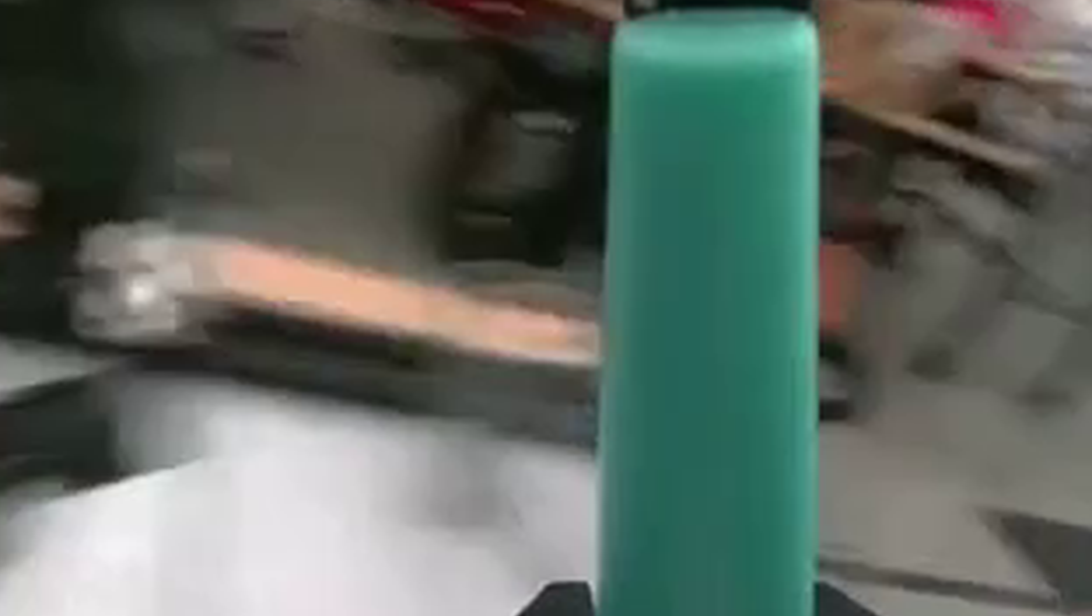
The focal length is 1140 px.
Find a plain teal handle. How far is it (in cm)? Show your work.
Location: (712, 183)
Opposite edges: (605, 531), (815, 536)
Apparent size = sqrt((815 - 605)^2 + (536 - 531)^2) = 210 px
Physical size: about 1.5 cm
Distance from the camera = focal length * physical size / apparent size = 1140 * 1.5 / 210 = 8.1 cm
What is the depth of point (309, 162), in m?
3.087
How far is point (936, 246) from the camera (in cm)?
431.8
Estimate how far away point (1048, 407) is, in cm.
408.2
